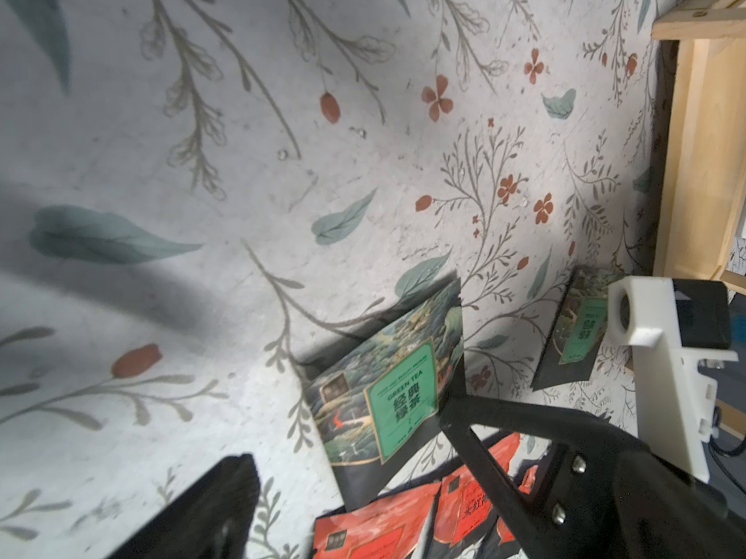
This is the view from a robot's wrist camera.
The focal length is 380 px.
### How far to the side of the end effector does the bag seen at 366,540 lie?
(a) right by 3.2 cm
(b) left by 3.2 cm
b

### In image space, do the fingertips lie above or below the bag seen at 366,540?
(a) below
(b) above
b

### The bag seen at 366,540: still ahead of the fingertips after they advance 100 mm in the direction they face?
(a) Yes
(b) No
b

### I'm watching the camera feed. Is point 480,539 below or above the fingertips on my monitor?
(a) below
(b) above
a

